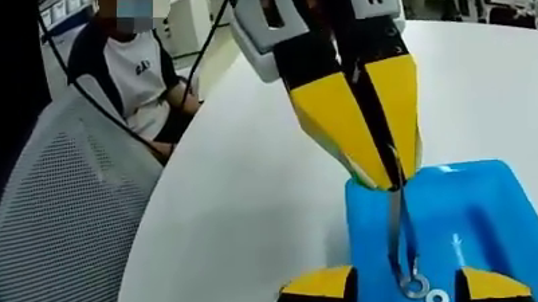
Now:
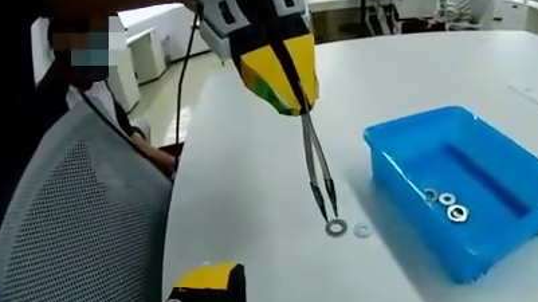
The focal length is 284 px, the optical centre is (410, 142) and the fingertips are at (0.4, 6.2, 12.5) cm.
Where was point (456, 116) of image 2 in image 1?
[497, 172]
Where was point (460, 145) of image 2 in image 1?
[490, 212]
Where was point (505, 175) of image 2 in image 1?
[525, 270]
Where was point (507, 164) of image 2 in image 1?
[530, 257]
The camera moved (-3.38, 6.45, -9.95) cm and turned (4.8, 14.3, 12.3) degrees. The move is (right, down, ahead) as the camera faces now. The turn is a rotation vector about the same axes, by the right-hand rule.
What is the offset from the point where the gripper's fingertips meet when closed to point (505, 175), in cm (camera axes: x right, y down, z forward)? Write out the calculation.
Same point in image 1: (525, 270)
Lens distortion: too large to triangulate
Depth by eye ≈ 27.5 cm
Right of the camera ≈ 9.6 cm
Down from the camera ≈ 3.3 cm
Offset = (right, down, depth) − fingertips = (9.6, 3.3, 27.5) − (0.4, 6.2, 12.5) = (9.2, -2.9, 15.0) cm
Is that point where the fingertips would close? no
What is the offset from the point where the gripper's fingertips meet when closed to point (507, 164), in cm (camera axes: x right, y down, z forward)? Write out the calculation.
Same point in image 1: (530, 257)
Lens distortion: too large to triangulate
Depth by eye ≈ 27.0 cm
Right of the camera ≈ 9.7 cm
Down from the camera ≈ 2.2 cm
Offset = (right, down, depth) − fingertips = (9.7, 2.2, 27.0) − (0.4, 6.2, 12.5) = (9.3, -4.0, 14.5) cm
Is that point where the fingertips would close? no
